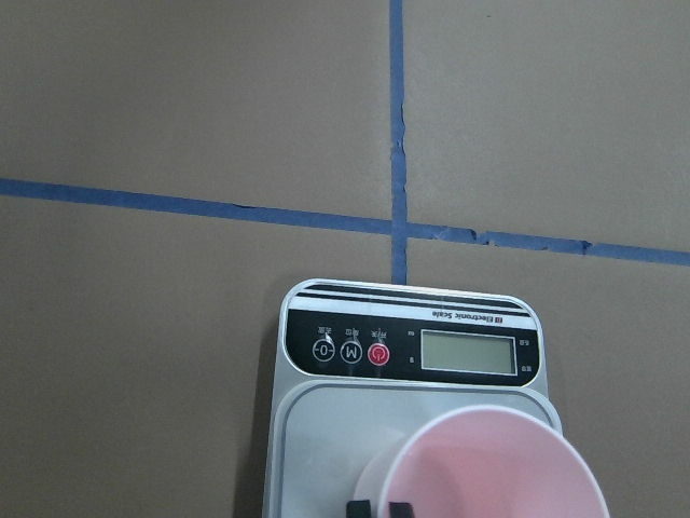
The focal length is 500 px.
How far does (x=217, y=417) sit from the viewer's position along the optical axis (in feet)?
0.857

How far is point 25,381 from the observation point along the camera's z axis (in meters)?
0.252

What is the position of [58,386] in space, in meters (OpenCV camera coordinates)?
(-0.145, 0.063, 0.253)

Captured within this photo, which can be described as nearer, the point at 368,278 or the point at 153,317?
the point at 153,317

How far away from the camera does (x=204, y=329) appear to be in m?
0.274

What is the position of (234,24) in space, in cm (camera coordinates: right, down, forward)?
(-7.5, -16.1, 34.0)

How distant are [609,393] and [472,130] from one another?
0.190 m

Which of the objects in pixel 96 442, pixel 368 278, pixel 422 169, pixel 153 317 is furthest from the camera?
pixel 422 169

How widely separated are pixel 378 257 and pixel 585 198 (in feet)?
0.510

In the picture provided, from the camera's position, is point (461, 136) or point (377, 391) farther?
point (461, 136)

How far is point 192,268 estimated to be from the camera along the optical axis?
0.283 m

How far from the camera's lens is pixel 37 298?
0.265 m

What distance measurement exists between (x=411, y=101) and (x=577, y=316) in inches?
7.01

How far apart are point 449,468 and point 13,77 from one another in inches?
13.09

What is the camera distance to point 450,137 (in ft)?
1.117

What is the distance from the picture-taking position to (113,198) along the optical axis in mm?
288

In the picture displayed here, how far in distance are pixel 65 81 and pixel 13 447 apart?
0.211 metres

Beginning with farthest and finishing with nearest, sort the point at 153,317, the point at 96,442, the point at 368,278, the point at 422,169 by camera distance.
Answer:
the point at 422,169
the point at 368,278
the point at 153,317
the point at 96,442

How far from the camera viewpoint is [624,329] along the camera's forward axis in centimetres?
31.7

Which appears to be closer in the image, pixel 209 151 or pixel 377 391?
pixel 377 391

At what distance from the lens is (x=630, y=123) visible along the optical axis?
1.219ft

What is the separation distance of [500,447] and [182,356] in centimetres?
16.5

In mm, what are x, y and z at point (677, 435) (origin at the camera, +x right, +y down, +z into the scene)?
(201, 105, 301)
